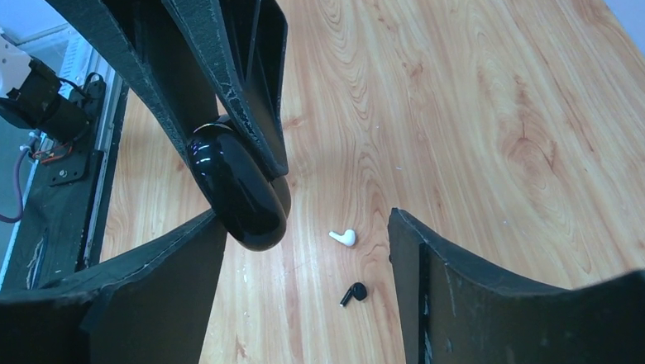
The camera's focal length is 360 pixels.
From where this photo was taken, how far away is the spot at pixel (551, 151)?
15.1 inches
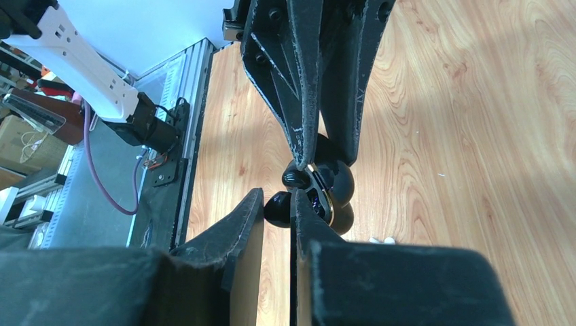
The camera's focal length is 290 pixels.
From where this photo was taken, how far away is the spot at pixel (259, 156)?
19.5 inches
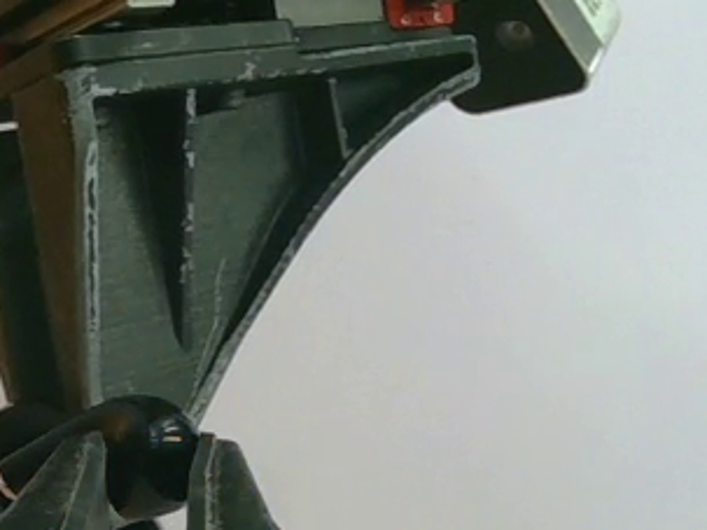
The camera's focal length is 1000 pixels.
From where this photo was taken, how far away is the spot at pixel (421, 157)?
21.6 inches
